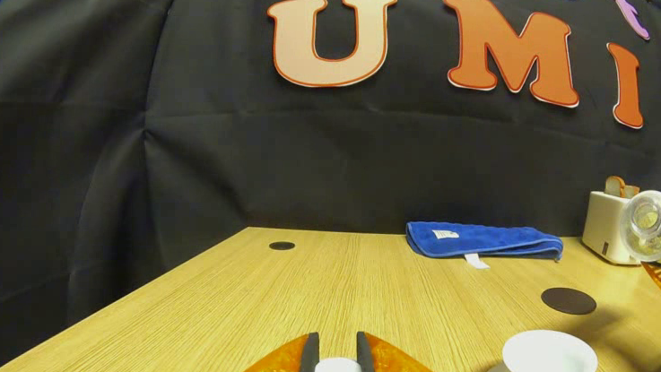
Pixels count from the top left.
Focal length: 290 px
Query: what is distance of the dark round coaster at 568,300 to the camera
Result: Looks like 0.293 meters.
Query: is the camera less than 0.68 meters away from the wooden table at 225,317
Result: yes
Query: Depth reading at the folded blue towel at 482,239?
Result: Somewhere near 0.575 meters.
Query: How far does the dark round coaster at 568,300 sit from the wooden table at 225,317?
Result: Just about 0.499 meters.
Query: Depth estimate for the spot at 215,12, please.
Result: It's about 0.624 meters away.
